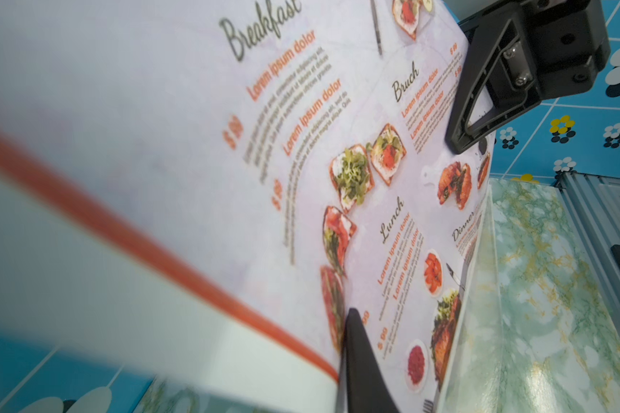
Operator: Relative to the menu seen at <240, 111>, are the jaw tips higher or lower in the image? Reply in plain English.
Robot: In the image, the jaw tips appear lower than the menu seen at <240, 111>.
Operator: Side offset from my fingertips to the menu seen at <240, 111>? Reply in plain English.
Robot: Estimate: 1.0 inches left.
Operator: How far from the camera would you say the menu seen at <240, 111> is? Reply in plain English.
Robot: Around 2.6 inches.
